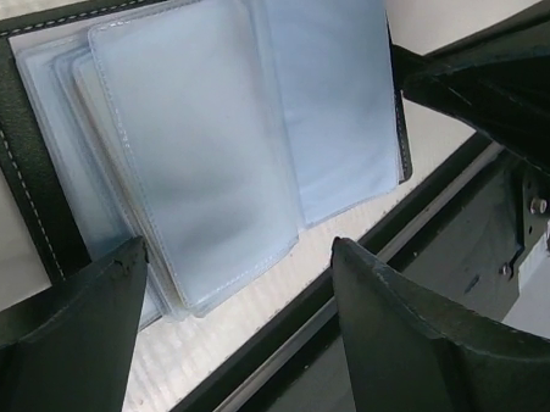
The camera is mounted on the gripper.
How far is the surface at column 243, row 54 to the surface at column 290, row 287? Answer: approx 0.105 m
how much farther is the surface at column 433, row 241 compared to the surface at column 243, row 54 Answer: Depth difference is 0.136 m.
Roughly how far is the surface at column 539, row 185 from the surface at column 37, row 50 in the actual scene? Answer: They're about 0.367 m apart.
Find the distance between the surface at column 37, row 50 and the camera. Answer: It's 0.118 m away.
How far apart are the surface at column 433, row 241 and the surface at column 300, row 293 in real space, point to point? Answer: It comes to 0.111 m.
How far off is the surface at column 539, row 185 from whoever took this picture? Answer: Approximately 0.374 m.
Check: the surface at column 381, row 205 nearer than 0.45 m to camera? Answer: yes
